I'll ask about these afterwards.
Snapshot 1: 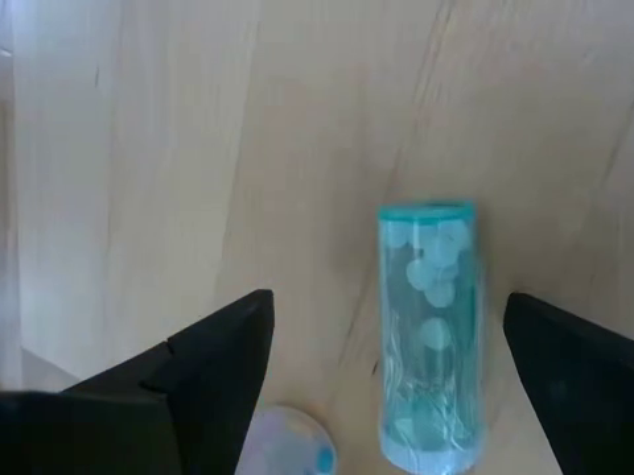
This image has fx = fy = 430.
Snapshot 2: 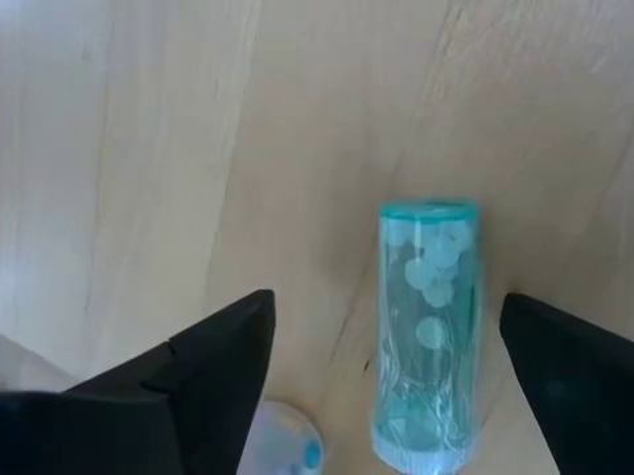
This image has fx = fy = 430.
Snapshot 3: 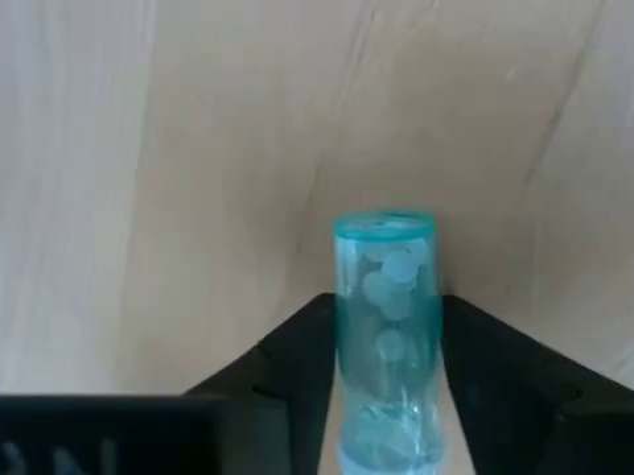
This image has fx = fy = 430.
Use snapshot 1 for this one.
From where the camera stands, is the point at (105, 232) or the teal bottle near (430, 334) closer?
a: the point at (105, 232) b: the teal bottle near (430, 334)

b

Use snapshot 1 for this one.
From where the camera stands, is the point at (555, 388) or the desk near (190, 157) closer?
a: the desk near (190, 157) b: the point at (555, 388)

b

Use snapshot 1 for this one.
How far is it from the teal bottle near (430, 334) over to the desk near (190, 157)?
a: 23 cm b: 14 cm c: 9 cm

c

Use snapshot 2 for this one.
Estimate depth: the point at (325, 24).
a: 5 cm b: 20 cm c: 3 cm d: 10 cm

d

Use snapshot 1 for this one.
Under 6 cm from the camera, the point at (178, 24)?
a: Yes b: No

b

